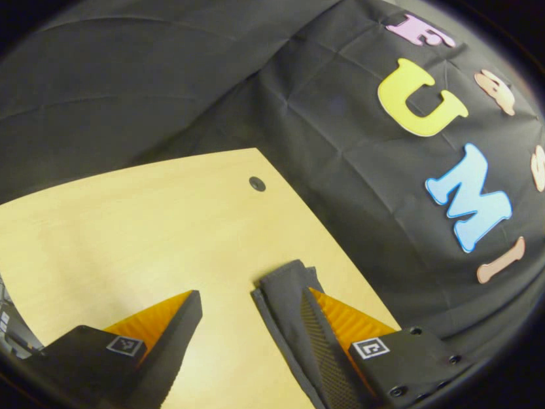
For pixel x=120, y=218 and pixel x=335, y=184, whose distance to the camera is larger? Pixel x=335, y=184.
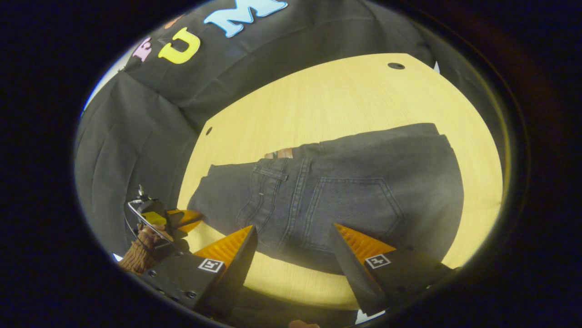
For pixel x=413, y=172 and pixel x=223, y=249, whose distance to the camera is larger? Pixel x=413, y=172.
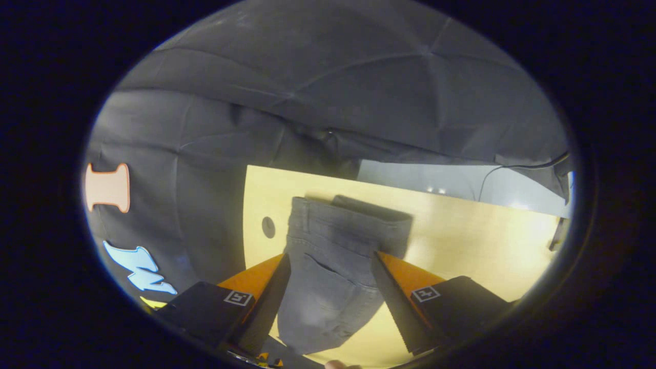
For pixel x=340, y=218 and pixel x=266, y=302, whose distance to the camera is larger? Pixel x=340, y=218.
